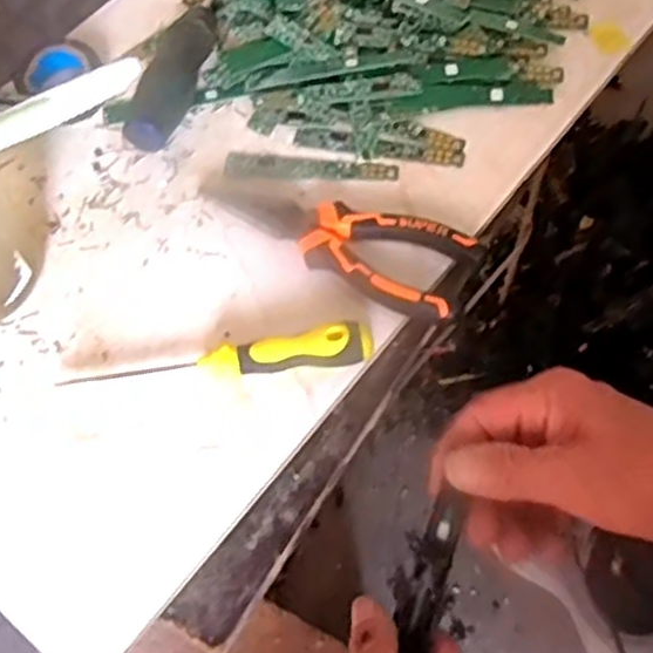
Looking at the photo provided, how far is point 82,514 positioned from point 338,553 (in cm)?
46.1

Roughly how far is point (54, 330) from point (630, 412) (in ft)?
0.933

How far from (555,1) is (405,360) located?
0.260 m

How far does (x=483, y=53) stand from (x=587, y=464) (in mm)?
269

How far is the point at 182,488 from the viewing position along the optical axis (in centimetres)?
37.4

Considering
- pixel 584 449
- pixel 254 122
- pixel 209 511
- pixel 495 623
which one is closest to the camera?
pixel 584 449

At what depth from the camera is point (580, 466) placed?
32.4 centimetres

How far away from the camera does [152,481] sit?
37.6 cm

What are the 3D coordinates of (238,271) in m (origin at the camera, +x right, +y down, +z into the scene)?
(-0.047, -0.029, 0.426)

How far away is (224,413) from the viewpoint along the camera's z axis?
1.279 ft

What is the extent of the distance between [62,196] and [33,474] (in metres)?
0.164

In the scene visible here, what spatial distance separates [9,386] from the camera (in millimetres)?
397

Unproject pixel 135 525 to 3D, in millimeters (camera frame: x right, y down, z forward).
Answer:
(-88, 92, 366)

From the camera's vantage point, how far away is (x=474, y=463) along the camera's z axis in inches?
13.53

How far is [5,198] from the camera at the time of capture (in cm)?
44.8

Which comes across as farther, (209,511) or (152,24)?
(152,24)

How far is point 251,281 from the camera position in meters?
0.423

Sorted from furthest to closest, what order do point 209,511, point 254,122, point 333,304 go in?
1. point 254,122
2. point 333,304
3. point 209,511

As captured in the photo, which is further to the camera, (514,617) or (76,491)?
(514,617)

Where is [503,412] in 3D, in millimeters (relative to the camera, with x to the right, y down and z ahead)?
(80, 39, 353)

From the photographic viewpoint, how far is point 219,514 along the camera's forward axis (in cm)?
37.1

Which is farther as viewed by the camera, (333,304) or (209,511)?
(333,304)

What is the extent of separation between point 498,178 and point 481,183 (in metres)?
0.011
